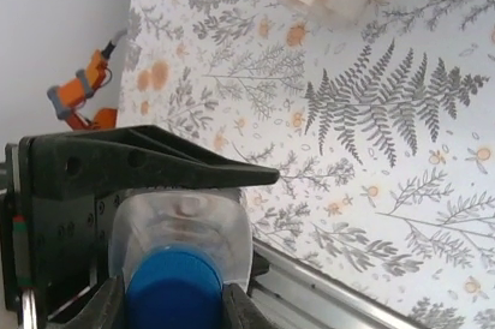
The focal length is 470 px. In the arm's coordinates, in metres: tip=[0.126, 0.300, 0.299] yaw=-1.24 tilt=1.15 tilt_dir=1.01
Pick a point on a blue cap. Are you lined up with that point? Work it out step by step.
Blue cap: at (176, 286)
Going straight down, the gripper lands at: (177, 290)
Error right in the picture ≈ 0.010 m
Error up in the picture ≈ 0.004 m
Picture right, in the arm's axes = (cos(yaw), sin(yaw)) = (cos(-1.24), sin(-1.24)) = (0.325, -0.946)
Picture up, in the arm's axes = (-sin(yaw), cos(yaw)) = (0.946, 0.325)
Move = error right * picture right + error up * picture up = 0.010 * (0.325, -0.946) + 0.004 * (0.946, 0.325) = (0.007, -0.008) m
New position = tip + move = (0.126, 0.300) + (0.007, -0.008) = (0.133, 0.292) m
Distance to move = sqrt(0.007^2 + (-0.008)^2) = 0.011 m
Lined up (within 0.02 m)? 0.011 < 0.02, so yes
